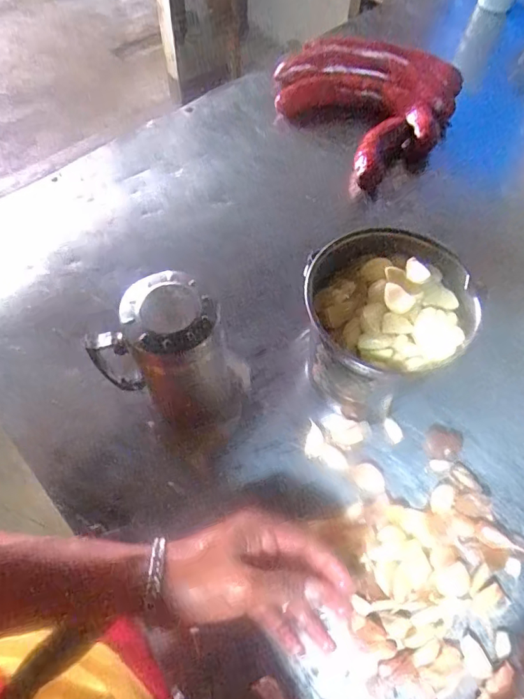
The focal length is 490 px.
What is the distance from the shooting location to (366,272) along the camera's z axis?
406mm

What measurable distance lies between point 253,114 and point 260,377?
39.5 cm

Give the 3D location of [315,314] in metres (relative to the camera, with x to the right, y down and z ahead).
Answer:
(0.043, -0.028, 0.389)

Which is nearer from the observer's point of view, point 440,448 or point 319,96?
point 440,448

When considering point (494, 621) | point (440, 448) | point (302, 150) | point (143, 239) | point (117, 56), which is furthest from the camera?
point (117, 56)

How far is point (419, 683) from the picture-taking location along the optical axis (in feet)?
1.205

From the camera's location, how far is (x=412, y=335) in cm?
39.4

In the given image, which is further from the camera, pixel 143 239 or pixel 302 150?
pixel 302 150

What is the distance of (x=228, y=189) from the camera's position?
2.023ft

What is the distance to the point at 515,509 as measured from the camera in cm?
43.6

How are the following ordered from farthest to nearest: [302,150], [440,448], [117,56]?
1. [117,56]
2. [302,150]
3. [440,448]

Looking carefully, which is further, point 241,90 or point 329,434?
point 241,90

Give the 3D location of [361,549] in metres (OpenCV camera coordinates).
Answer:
(0.084, 0.169, 0.415)

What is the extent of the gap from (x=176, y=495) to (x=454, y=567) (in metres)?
0.244

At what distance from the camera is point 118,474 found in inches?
18.09

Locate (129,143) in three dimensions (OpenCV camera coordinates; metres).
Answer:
(-0.175, -0.273, 0.651)

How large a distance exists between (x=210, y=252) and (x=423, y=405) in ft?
0.953

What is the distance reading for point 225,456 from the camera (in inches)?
18.14

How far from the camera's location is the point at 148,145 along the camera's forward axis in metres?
0.647

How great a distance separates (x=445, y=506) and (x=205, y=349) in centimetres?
24.8

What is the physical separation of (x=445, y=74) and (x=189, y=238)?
430 millimetres

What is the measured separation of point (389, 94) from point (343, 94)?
0.062 metres

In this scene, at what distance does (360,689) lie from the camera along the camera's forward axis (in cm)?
36.7
